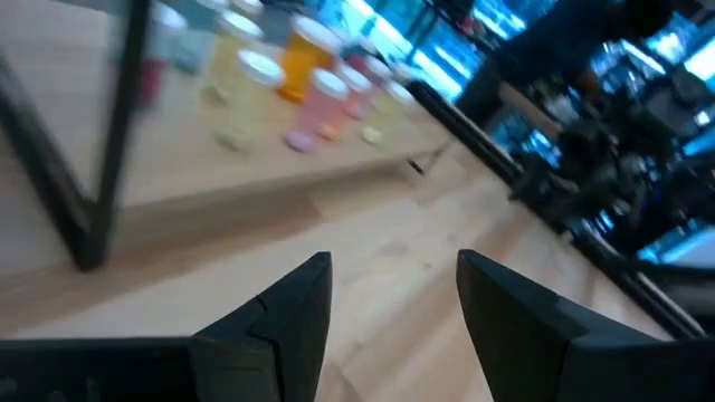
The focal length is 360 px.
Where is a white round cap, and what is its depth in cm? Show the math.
Pixel: (311, 29)
Opposite edges: (294, 20), (339, 47)
Span in pixels = √((339 - 294)² + (47 - 20)²) = 52 px
True span ≈ 4.4 cm
Distance = focal length · true span / span in pixels = 360 · 4.4 / 52 = 30.5 cm
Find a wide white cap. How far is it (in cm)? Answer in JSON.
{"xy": [353, 78], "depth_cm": 33.6}
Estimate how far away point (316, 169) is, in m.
0.29
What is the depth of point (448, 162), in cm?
59.8
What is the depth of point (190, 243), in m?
0.23
